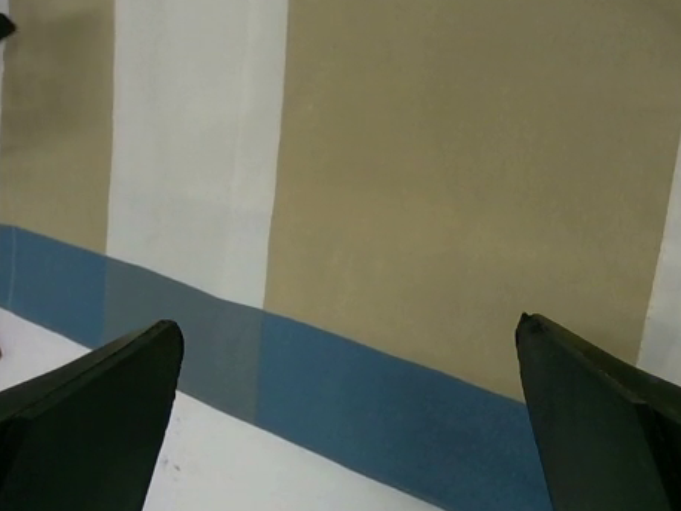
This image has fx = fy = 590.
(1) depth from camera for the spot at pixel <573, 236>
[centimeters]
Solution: That's 21.4 cm.
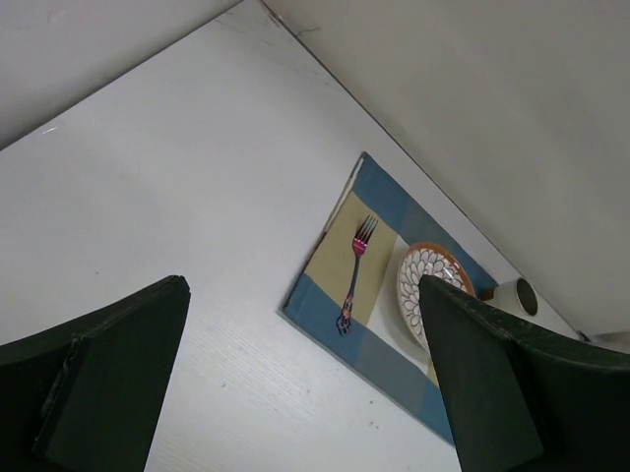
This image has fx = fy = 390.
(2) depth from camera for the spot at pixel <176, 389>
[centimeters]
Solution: That's 40.1 cm.
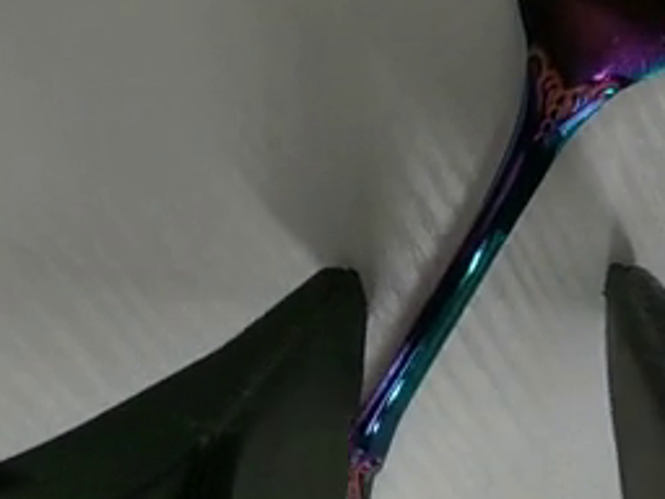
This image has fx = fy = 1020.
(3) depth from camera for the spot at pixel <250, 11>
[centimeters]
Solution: That's 12.8 cm.
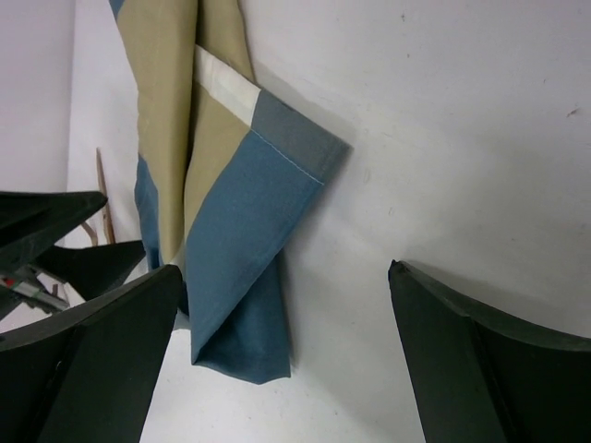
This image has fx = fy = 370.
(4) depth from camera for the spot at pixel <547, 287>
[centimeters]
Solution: That's 11.0 cm.
